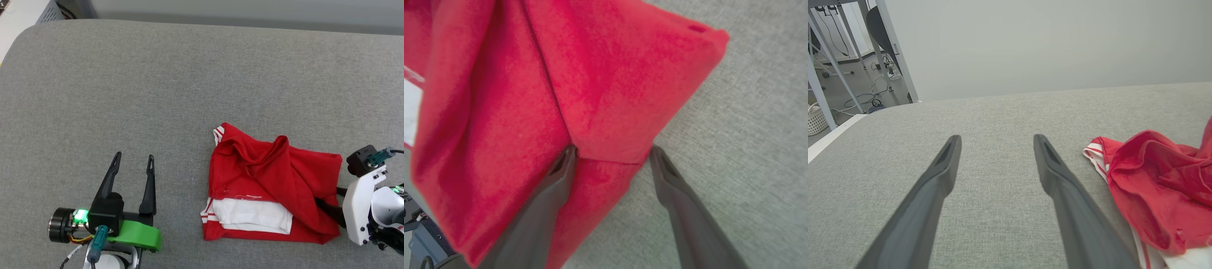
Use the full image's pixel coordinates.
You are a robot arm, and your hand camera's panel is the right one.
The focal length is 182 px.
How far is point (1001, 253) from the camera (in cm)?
16.3
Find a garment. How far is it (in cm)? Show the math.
Location: (1169, 187)
Opposite edges: (1158, 132), (1182, 254)
Size in pixels = √((1182 − 1158)² + (254 − 132)²) = 124 px
Actual size ≈ 10.0 cm
Depth = focal length × actual size ÷ size in pixels = 182 × 10.0 ÷ 124 = 14.7 cm
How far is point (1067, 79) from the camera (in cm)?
64.0
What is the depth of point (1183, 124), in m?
0.261
